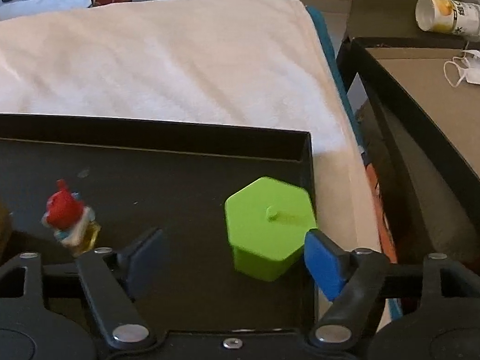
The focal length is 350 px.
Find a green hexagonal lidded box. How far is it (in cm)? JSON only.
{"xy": [270, 226], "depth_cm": 18.9}
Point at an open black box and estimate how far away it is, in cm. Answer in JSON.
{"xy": [477, 133], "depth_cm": 32.6}
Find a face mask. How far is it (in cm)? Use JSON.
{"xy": [477, 73], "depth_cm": 39.1}
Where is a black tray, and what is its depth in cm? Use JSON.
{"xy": [131, 129], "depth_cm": 27.1}
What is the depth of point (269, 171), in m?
0.269
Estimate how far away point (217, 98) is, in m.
0.321
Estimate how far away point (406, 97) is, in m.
0.315
